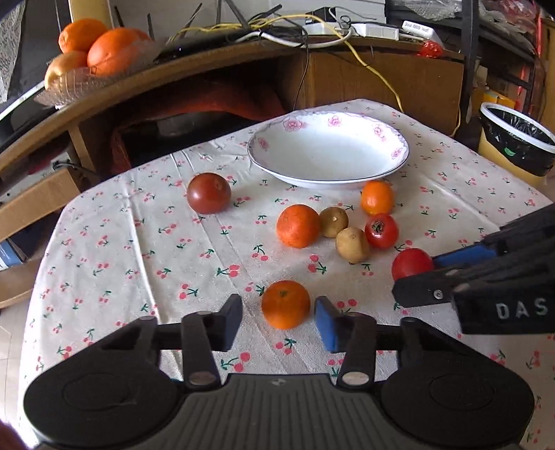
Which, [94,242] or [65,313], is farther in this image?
[94,242]

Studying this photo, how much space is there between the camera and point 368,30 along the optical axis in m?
0.45

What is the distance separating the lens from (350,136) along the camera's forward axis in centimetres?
32.5

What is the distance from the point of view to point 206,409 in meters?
0.04

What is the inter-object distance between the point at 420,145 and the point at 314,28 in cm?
40.4

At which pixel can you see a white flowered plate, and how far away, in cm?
(381, 127), 29.9 cm

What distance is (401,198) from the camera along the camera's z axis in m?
0.24

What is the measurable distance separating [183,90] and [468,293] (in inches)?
20.40

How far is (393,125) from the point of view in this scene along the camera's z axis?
36.3cm

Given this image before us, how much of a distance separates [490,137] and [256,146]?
56.3 cm

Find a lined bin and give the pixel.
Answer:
[514, 141]

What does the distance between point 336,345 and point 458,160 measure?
30.8cm

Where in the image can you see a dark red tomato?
(209, 192)

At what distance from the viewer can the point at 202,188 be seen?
0.739 ft

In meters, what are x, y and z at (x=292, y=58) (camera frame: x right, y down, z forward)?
(0.029, -0.319, 0.426)

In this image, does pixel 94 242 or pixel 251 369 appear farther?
pixel 94 242

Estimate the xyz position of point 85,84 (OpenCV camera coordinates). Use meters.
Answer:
(-0.265, -0.201, 0.251)

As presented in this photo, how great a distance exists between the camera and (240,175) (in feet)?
0.97

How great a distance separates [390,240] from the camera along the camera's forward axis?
186 millimetres

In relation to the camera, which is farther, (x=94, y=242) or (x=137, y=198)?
(x=137, y=198)
